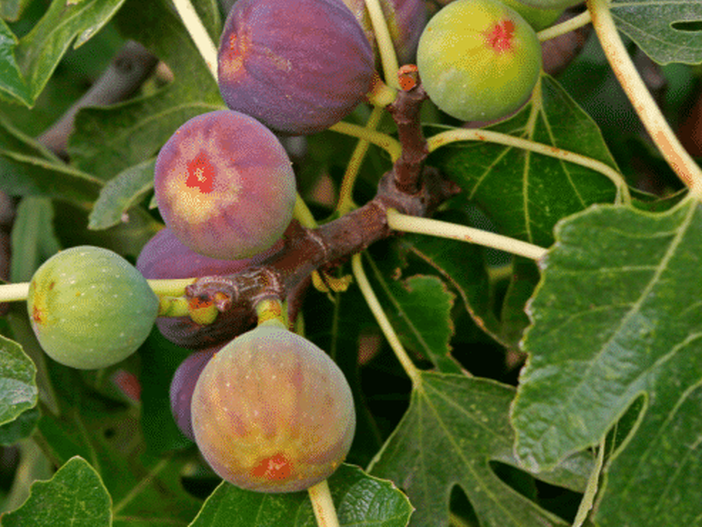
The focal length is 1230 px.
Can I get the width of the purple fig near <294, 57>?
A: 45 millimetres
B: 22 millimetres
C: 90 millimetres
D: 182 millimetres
A
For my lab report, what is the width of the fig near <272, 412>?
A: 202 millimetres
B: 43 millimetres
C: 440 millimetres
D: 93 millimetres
B
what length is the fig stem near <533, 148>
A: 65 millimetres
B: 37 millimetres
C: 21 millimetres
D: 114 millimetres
A
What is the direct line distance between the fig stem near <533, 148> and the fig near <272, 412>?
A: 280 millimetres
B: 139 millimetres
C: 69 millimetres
B
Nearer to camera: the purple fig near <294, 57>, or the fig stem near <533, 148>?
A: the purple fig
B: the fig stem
A
